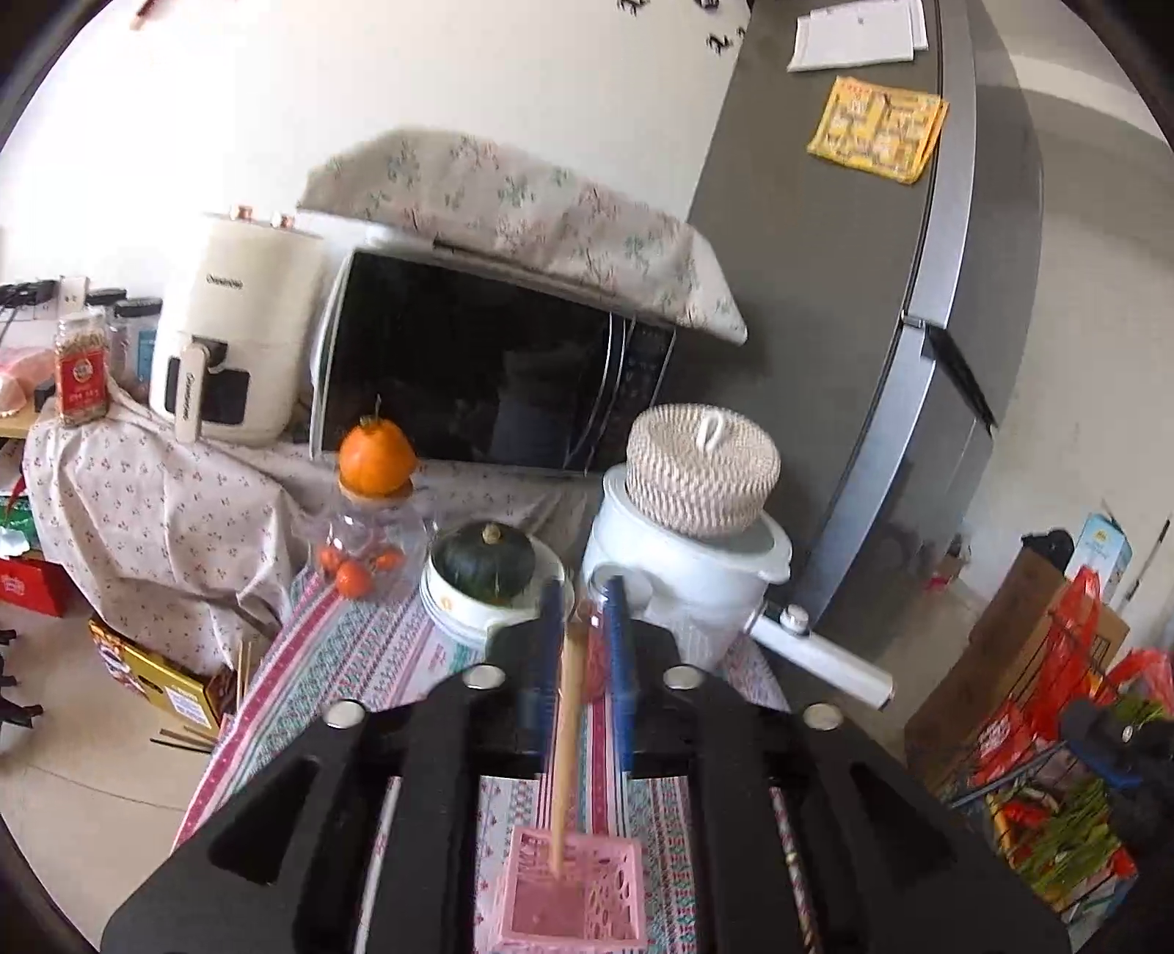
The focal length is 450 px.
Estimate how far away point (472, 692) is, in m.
0.070
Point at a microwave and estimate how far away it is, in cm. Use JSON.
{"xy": [485, 381], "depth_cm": 54.0}
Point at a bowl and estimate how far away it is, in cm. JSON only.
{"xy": [464, 609], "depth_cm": 41.7}
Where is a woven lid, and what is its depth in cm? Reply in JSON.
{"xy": [697, 514], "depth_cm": 41.3}
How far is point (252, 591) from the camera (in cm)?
48.5
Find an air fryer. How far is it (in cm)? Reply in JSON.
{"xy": [235, 330], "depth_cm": 40.1}
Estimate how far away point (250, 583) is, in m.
0.480
